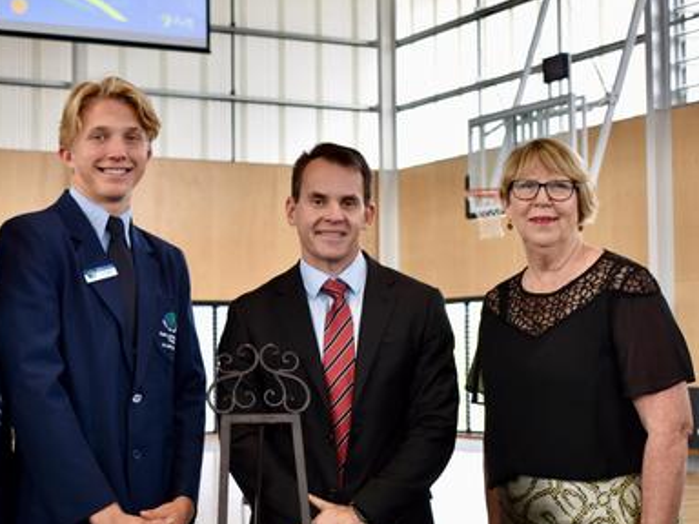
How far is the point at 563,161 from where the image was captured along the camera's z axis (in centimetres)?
348

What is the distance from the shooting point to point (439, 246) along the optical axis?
77.1 feet

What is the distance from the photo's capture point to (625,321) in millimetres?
3359

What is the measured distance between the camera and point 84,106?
3.36 meters

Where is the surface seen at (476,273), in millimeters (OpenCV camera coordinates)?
(2197, 204, 22564)

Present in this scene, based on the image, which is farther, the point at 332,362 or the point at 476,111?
the point at 476,111

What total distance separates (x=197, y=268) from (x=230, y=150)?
233cm

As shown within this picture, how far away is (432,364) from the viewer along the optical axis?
11.6ft

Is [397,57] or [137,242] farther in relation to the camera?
[397,57]

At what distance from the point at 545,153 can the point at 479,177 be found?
49.2ft

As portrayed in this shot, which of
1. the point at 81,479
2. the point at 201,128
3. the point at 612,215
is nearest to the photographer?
the point at 81,479

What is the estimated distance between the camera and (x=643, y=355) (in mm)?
3316

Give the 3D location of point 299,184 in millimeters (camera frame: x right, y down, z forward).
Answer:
(-139, -215, 3564)

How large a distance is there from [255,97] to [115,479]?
68.4ft

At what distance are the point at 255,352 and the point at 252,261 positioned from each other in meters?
20.2

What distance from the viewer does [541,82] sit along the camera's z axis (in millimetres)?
21383

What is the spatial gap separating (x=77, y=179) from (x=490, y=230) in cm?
1612

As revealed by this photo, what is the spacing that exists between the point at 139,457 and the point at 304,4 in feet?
71.4

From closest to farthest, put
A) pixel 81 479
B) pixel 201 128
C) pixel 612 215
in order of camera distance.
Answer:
pixel 81 479, pixel 612 215, pixel 201 128

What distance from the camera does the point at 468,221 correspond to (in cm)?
2266

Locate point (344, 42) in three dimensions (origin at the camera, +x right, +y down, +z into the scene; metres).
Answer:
(-0.09, -4.23, 24.70)

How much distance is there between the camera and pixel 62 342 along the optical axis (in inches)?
127

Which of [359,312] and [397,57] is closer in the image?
[359,312]
